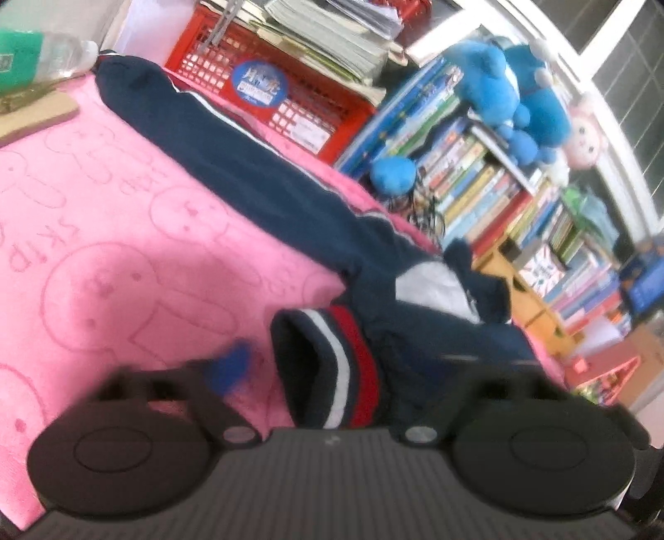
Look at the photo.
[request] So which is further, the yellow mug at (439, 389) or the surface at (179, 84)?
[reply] Can't see any yellow mug
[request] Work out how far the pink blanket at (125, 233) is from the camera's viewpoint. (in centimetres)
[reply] 15.5
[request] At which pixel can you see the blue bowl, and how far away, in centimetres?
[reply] Not in frame
